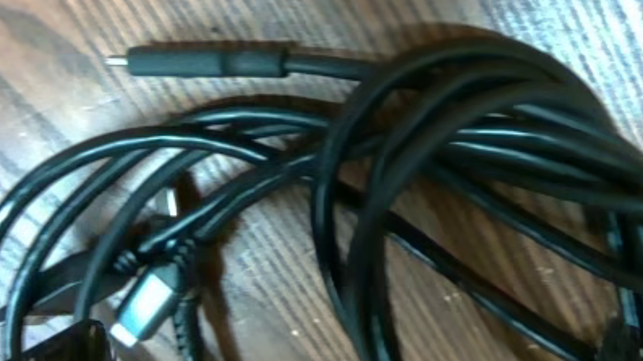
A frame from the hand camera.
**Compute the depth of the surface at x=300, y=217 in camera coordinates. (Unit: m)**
0.130 meters

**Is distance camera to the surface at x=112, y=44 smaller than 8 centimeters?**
no

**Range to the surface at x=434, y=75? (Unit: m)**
0.108 meters

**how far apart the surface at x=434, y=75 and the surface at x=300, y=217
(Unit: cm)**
4.8 centimeters

